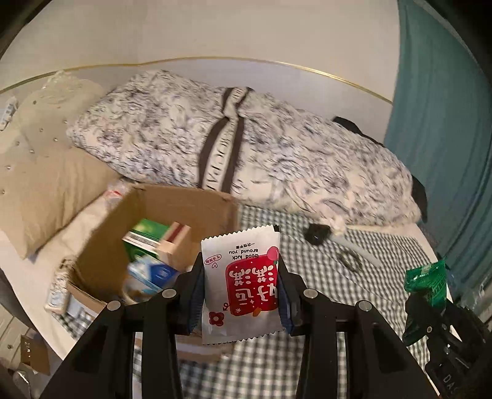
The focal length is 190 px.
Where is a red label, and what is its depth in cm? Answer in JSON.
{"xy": [250, 277], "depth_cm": 9.5}
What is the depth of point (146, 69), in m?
1.138
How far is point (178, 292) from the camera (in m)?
0.076
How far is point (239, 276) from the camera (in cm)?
9.6
